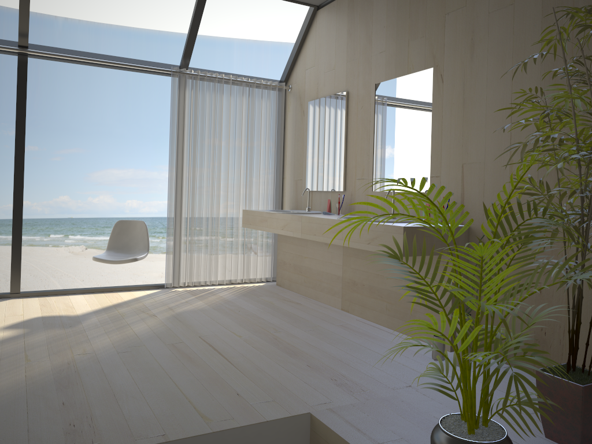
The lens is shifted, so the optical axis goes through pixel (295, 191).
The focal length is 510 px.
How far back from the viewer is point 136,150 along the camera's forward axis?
14.5m

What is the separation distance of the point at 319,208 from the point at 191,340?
196cm

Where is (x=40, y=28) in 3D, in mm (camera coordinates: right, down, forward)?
(-6763, -4326, 13560)

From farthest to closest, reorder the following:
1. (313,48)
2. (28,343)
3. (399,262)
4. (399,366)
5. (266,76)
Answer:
(266,76) > (313,48) > (28,343) > (399,366) > (399,262)

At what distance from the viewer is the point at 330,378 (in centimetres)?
263

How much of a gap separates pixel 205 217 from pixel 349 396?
9.52ft

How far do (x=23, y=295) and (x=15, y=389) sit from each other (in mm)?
2197

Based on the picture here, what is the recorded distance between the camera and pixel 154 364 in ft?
9.07

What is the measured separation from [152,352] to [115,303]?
4.58 feet

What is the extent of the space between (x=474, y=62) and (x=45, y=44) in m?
13.4

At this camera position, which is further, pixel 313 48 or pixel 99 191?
pixel 99 191

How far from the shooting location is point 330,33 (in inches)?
186

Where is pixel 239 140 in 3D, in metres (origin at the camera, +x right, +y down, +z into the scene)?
(-0.57, -0.51, 5.14)

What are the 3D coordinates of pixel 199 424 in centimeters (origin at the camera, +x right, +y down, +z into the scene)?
(-39, 94, 207)

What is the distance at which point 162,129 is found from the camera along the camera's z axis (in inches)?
581

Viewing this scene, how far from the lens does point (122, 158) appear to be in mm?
14414

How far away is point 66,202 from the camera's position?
546 inches

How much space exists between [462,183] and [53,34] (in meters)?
13.5

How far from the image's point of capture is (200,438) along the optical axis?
198cm

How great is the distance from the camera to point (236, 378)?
2595 mm

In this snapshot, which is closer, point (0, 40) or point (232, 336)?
point (232, 336)

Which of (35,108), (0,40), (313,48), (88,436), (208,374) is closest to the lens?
(88,436)
